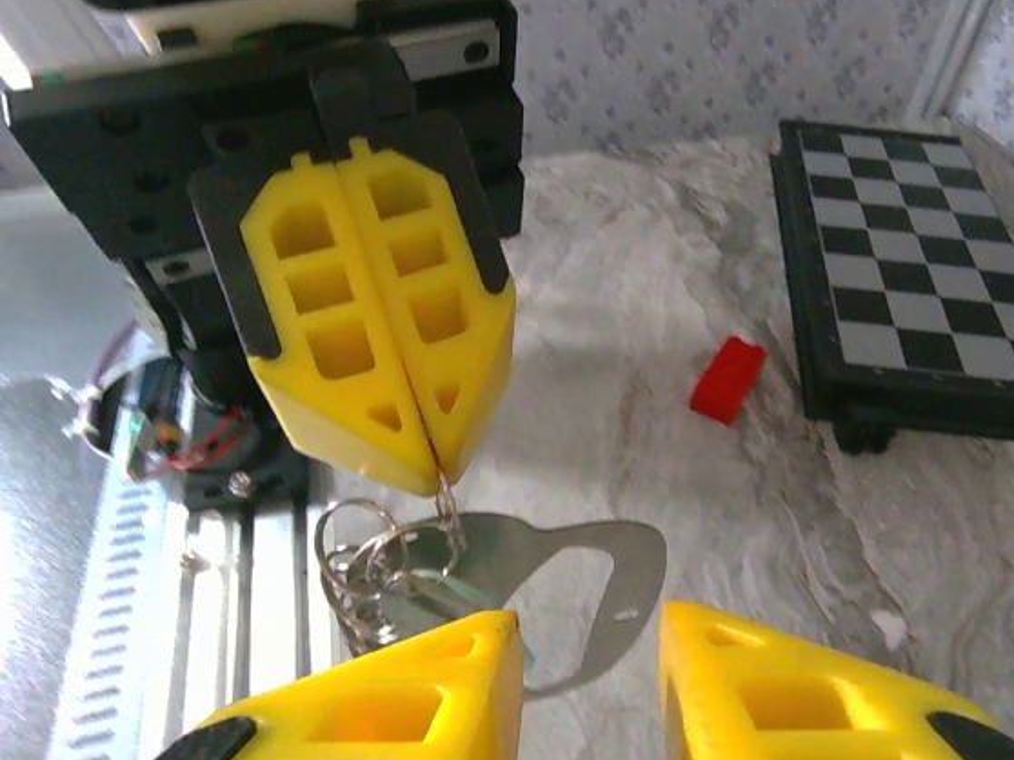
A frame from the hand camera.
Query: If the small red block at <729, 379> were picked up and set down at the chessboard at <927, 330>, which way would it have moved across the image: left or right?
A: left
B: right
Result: B
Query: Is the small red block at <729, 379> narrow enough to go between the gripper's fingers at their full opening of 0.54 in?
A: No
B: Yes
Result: A
